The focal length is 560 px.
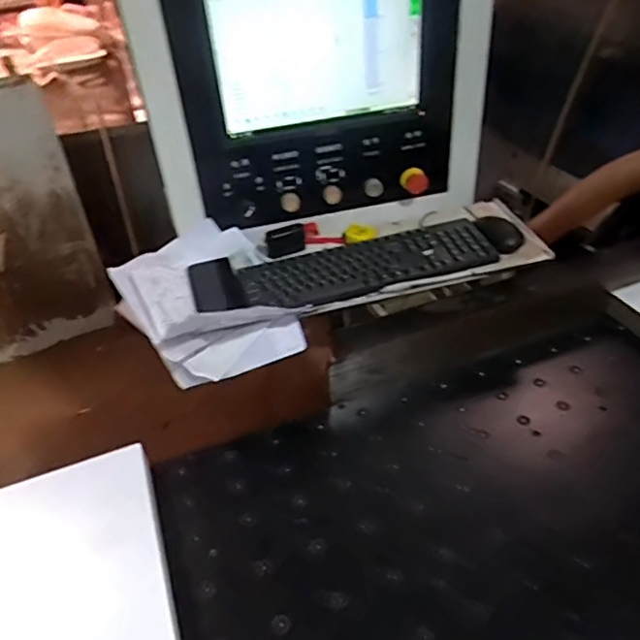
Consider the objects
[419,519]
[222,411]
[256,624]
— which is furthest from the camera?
[222,411]

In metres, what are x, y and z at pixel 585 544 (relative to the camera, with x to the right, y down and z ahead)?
(0.344, 0.291, 0.730)

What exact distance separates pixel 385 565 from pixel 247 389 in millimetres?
1544

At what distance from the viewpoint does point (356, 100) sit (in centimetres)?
101.4

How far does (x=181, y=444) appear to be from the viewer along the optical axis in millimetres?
2226

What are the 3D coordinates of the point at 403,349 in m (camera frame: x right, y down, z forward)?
(0.147, 0.052, 0.988)

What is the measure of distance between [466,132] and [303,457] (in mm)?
657

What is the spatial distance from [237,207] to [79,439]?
151.0 cm

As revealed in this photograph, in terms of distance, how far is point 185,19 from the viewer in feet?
2.712

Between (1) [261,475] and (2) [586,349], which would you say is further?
(2) [586,349]

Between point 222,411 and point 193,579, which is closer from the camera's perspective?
point 193,579

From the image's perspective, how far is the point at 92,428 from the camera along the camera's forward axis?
214.8 centimetres

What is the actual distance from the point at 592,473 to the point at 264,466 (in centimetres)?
47.7

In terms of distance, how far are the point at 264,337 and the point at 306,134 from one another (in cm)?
39.9

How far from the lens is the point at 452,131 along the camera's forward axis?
1.052 metres

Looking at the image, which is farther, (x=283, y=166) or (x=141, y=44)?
(x=283, y=166)

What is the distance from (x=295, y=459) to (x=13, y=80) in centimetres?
222.0

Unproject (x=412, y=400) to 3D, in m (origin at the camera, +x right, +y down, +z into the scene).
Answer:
(0.154, 0.133, 0.936)

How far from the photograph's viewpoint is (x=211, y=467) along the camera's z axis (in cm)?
84.0

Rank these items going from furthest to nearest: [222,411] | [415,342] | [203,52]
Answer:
[222,411], [415,342], [203,52]

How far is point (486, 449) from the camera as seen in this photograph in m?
0.867

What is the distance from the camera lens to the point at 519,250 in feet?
3.352

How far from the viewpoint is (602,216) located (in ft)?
5.640
